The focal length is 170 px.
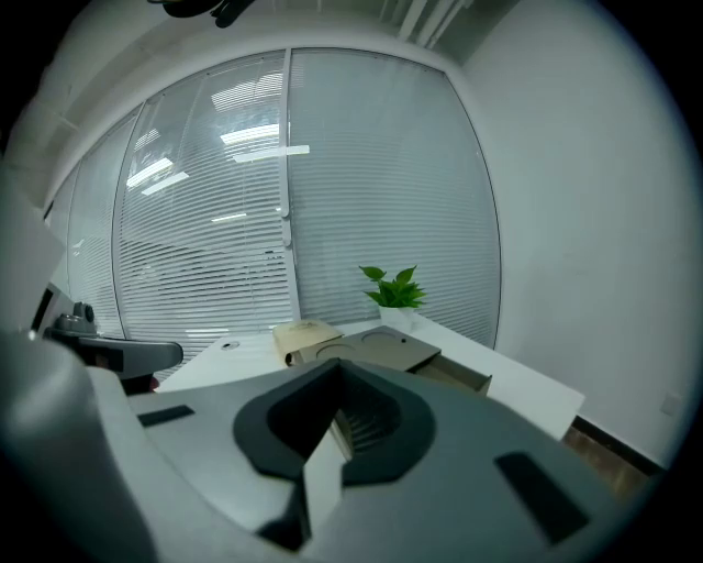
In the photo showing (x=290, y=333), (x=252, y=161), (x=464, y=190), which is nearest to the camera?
(x=290, y=333)

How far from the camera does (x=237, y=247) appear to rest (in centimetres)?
55.6

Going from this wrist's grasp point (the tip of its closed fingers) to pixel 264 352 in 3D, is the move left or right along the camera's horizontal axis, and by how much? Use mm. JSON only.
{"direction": "left", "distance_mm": 239}

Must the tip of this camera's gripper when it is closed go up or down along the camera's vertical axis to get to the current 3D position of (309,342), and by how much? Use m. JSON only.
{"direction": "down", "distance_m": 0.099}

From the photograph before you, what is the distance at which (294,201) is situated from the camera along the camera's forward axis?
1.909 feet

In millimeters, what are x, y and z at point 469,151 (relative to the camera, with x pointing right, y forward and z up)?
(691, 672, 738)

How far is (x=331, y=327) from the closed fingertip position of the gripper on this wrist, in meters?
0.391

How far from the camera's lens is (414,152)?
2.065ft

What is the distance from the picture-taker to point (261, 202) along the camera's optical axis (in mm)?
557

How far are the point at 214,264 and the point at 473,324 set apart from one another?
125.5 cm

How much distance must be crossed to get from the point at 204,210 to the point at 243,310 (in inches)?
17.30

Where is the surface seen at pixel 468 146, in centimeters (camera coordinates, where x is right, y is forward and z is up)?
(69.1, 67.0, 77.0)

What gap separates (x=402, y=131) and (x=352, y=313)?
2.890ft

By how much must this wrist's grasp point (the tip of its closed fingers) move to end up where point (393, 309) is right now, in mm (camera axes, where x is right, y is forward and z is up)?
(133, 338, -26)

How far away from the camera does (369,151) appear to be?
60.2 cm

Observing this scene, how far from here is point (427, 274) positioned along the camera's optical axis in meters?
0.686

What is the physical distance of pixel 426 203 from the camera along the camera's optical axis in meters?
0.657

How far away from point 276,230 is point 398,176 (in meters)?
0.551

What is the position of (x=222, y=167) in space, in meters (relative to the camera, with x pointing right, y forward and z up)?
(-0.522, 0.511, 0.471)

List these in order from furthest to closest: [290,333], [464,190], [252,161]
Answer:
[464,190]
[252,161]
[290,333]

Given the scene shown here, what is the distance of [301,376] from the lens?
0.086m

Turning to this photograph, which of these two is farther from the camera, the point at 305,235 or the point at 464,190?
the point at 464,190

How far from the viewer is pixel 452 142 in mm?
653

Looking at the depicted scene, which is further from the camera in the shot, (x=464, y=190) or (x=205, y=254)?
(x=464, y=190)

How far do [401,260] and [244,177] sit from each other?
0.722 m

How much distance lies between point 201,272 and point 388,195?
0.821 m
